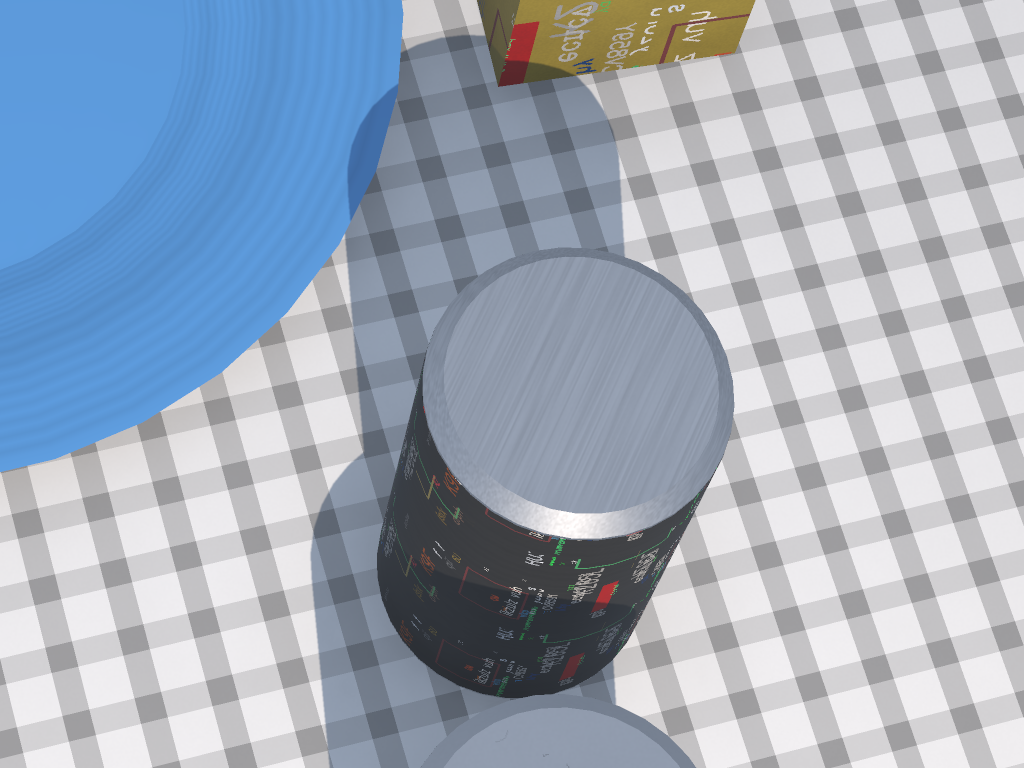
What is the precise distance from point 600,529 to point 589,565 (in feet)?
0.060

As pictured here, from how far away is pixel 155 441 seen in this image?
2.526ft

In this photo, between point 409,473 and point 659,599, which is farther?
point 659,599

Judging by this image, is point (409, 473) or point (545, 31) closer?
point (409, 473)

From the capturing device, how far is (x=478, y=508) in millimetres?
652

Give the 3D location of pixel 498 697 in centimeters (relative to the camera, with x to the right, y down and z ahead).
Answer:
(-0.3, 7.5, 75.2)

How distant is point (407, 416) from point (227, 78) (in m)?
0.100

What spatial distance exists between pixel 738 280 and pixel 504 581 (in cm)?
15.7

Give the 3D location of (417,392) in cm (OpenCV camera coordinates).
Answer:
(-2.0, 0.2, 66.8)

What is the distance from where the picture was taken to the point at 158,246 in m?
0.779

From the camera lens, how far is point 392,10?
0.807 meters

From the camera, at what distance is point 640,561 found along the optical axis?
0.674 metres

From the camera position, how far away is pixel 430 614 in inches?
28.44

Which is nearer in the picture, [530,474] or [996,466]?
[530,474]

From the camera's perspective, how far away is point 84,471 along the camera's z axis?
2.509 ft

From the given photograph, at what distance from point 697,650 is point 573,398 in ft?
0.432

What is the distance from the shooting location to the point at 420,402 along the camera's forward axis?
660 mm
